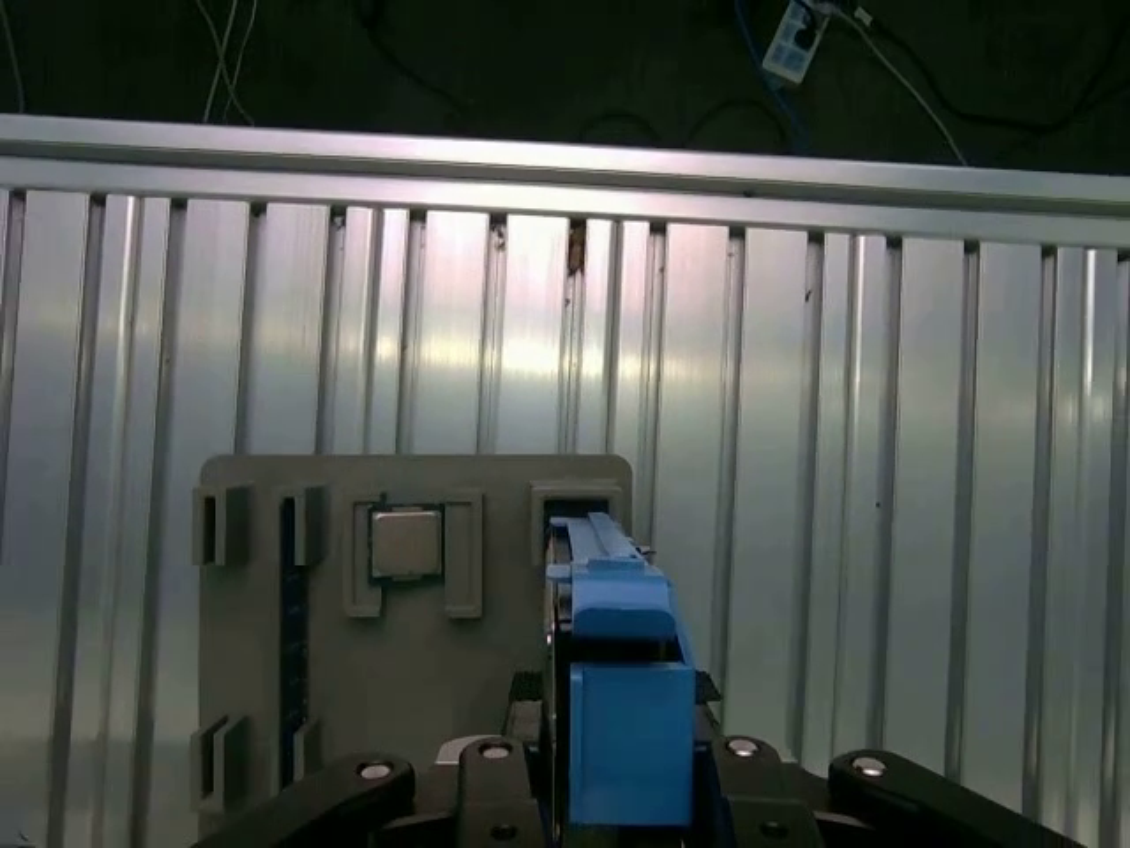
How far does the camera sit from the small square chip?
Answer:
It's roughly 327 mm from the lens.
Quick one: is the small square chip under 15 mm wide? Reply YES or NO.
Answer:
NO.
